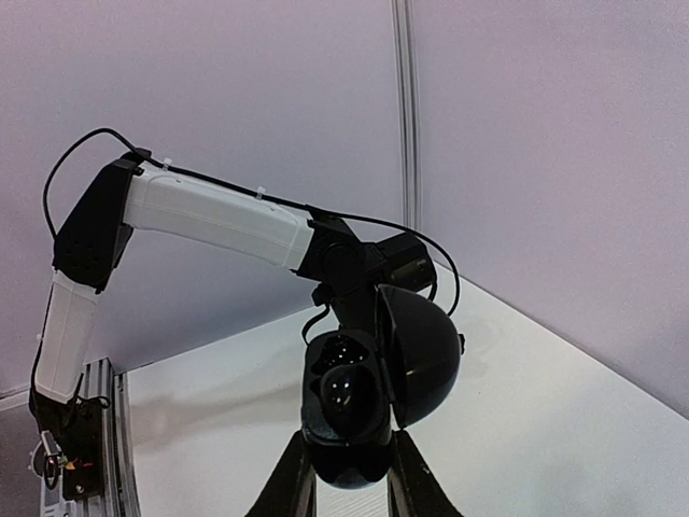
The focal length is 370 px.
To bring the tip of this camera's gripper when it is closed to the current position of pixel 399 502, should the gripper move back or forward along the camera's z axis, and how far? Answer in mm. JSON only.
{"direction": "back", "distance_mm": 23}

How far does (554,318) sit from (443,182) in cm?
35.2

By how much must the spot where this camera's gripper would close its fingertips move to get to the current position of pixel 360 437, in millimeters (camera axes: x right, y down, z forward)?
(2, -14, -21)

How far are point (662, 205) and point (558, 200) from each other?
0.576 feet

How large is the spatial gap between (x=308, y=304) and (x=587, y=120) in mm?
652

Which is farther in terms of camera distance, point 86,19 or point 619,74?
point 86,19

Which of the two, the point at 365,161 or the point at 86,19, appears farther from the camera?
the point at 365,161

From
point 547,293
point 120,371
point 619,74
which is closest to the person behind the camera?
point 619,74

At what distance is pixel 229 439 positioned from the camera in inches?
17.73

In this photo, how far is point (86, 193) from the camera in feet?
0.883

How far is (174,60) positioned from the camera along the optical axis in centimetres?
49.1

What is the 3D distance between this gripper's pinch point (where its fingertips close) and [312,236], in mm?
276

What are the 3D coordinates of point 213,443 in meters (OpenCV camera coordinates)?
(-0.185, 0.259, 0.445)

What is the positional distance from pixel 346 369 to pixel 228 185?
11.93 inches

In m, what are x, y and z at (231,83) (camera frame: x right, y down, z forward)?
(-0.194, -0.296, 0.556)

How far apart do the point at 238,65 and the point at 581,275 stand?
664 mm

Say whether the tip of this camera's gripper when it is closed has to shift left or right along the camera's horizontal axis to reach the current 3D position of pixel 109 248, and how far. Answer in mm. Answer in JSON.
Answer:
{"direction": "left", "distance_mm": 219}

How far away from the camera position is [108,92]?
1.495 feet

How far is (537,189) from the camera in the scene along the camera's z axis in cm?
53.8

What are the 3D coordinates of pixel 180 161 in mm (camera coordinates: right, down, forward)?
(-280, -163, 564)

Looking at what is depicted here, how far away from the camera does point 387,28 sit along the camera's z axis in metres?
0.650

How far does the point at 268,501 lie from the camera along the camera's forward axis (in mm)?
61

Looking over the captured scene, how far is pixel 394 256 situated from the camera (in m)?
0.405

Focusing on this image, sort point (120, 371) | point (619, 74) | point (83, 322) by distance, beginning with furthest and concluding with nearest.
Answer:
1. point (120, 371)
2. point (619, 74)
3. point (83, 322)

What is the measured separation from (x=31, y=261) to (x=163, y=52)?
42.0cm

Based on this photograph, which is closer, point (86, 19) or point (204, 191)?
point (204, 191)

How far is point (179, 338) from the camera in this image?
2.231 ft
